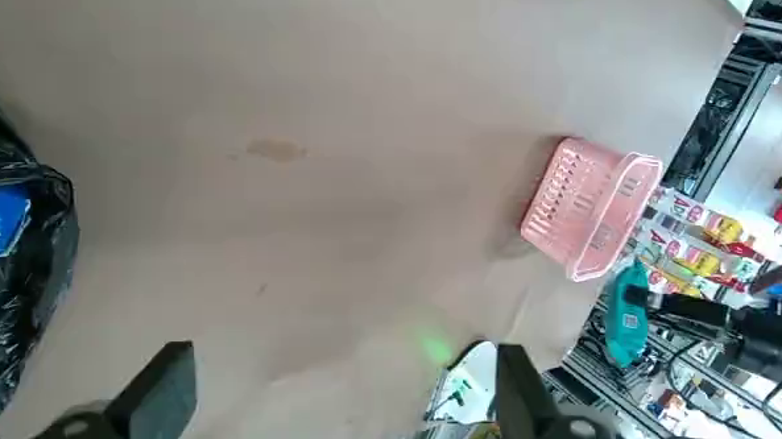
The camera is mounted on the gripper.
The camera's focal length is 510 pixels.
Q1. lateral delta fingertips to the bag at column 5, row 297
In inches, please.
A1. left by 12.9 inches

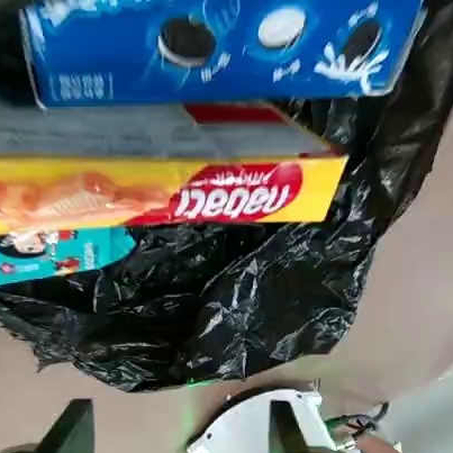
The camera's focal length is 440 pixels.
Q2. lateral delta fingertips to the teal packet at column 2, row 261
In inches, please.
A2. left by 4.2 inches

